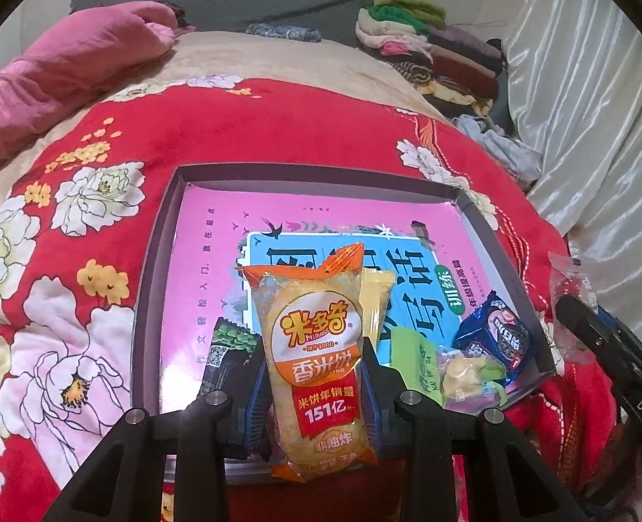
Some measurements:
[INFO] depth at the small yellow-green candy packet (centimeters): 15
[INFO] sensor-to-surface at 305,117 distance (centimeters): 38
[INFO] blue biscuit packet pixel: 497,336
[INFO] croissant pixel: not found
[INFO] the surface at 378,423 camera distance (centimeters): 7
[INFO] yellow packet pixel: 376,298
